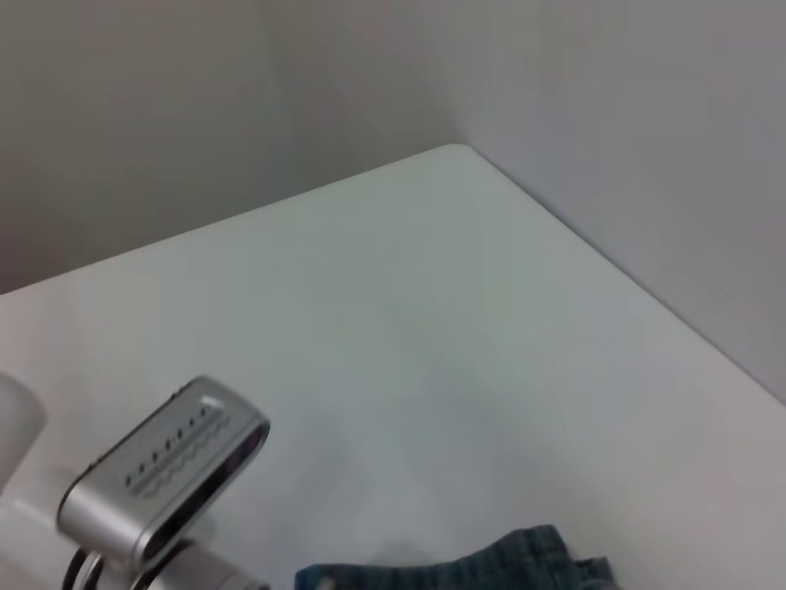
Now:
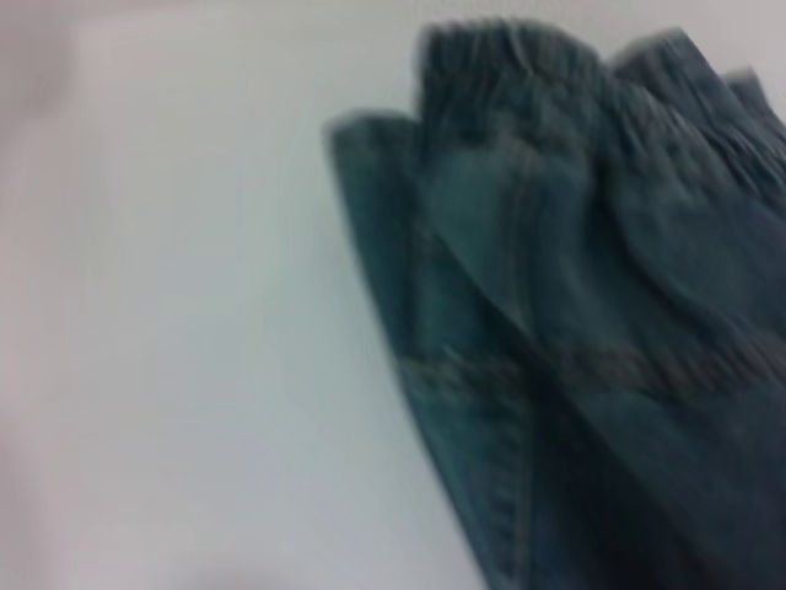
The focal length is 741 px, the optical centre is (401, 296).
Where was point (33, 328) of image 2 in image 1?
out of view
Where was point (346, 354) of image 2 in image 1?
out of view
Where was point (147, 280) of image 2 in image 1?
out of view
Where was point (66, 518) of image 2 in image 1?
out of view
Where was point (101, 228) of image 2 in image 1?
out of view
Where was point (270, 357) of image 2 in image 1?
out of view
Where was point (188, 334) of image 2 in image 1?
out of view
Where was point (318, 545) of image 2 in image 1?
out of view
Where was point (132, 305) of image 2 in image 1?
out of view
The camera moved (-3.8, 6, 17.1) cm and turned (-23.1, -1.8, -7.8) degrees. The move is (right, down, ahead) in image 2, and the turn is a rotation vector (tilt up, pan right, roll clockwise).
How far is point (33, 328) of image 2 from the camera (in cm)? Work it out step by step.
In image 1: out of view, so can't triangulate
Depth by eye ≈ 30.1 cm
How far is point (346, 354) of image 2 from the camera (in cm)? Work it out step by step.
In image 1: out of view, so can't triangulate
Depth by eye ≈ 28.4 cm
